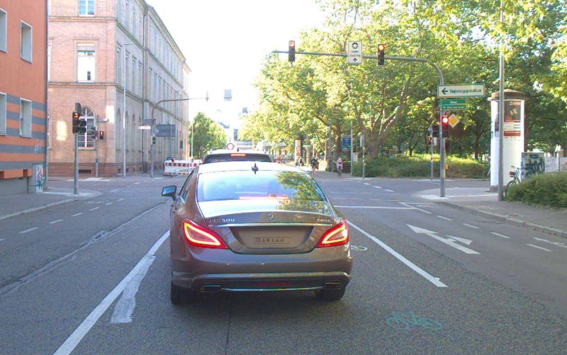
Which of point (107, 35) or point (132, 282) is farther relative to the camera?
point (107, 35)

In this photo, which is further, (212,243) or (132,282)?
(132,282)

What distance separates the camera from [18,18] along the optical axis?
23.9 m

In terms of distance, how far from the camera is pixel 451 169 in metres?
49.0

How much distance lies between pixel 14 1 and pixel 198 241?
2043 cm

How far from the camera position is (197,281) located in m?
6.06

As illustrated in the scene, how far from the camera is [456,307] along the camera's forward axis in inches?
276

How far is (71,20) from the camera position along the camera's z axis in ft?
143

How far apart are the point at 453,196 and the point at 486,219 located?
28.2 feet

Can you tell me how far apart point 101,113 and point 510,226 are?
33.3m

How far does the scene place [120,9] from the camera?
4640 cm

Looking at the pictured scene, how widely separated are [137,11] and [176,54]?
26.5 meters

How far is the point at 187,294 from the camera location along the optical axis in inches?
245

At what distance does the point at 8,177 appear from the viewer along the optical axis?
23.1 m

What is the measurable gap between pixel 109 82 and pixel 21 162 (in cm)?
2045

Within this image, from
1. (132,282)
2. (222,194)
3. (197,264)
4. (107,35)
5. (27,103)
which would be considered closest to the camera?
(197,264)

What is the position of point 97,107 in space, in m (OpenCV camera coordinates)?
(-12.50, -4.48, 44.11)

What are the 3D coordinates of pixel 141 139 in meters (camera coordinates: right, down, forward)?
(-11.99, -3.02, 55.74)

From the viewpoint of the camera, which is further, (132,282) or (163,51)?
(163,51)

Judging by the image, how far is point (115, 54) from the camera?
144 ft

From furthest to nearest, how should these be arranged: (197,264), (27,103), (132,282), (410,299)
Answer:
(27,103) → (132,282) → (410,299) → (197,264)

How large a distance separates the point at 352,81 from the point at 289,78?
61.9ft

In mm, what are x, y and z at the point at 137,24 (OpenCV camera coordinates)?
(-11709, -11678, 52656)
